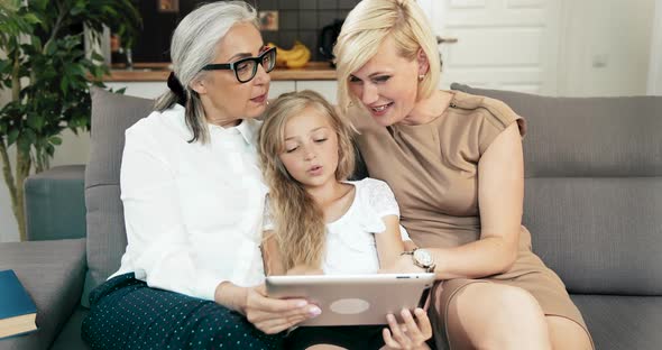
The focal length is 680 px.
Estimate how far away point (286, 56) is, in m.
3.865
